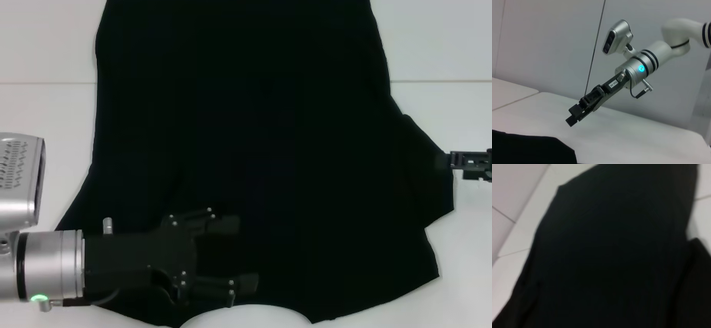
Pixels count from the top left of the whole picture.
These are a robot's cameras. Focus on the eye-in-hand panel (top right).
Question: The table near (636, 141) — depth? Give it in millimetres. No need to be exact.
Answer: In camera coordinates, the table near (636, 141) has a depth of 616 millimeters.

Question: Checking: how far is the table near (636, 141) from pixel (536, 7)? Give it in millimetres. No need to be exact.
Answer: The table near (636, 141) and pixel (536, 7) are 597 millimeters apart.

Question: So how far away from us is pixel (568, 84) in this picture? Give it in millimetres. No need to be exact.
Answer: Pixel (568, 84) is at a depth of 892 millimeters.

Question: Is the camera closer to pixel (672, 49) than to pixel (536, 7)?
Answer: yes

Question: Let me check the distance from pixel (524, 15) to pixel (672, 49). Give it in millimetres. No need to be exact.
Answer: Pixel (672, 49) lies at a distance from pixel (524, 15) of about 574 millimeters.

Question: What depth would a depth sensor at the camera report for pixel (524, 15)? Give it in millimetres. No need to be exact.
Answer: Pixel (524, 15) sits 878 millimeters from the camera.

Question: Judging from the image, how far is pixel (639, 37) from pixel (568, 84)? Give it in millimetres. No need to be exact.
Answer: distance from pixel (639, 37) to pixel (568, 84) is roughly 311 millimeters

